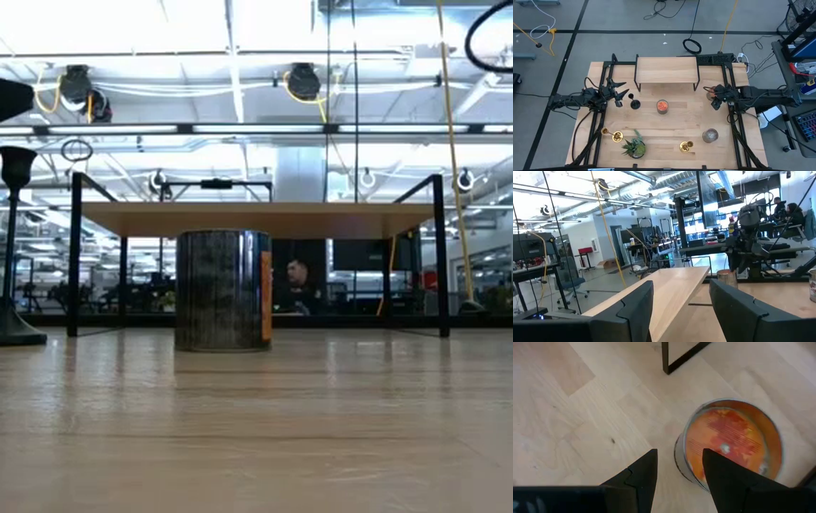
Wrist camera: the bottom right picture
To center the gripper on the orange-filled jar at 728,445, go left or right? Right, that's it.
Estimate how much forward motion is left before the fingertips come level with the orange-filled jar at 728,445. Estimated 2.9 cm.
